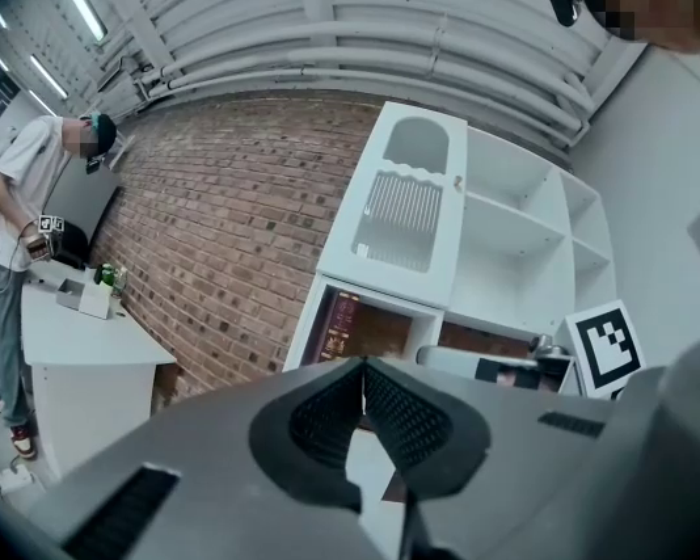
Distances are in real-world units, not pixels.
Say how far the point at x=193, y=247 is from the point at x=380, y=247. The point at x=380, y=247 lies at a distance from the point at x=193, y=247 of about 94.8 cm.
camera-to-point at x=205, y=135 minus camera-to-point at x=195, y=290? Taking the point at x=195, y=290 as the reference, the point at x=205, y=135 is farther away by 23.5 cm.
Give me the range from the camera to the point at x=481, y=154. From the viewpoint of this photo, the point at x=481, y=154 is 56.7 cm away.
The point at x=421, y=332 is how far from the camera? Judging by eye, the point at x=421, y=332 is 48.7 cm from the camera.
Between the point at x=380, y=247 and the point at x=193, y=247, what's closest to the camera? Of the two, the point at x=380, y=247 and the point at x=193, y=247, the one nearest the camera is the point at x=380, y=247.
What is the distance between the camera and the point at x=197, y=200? The camera's distance to the point at x=197, y=200 comes out to 90.6 cm.
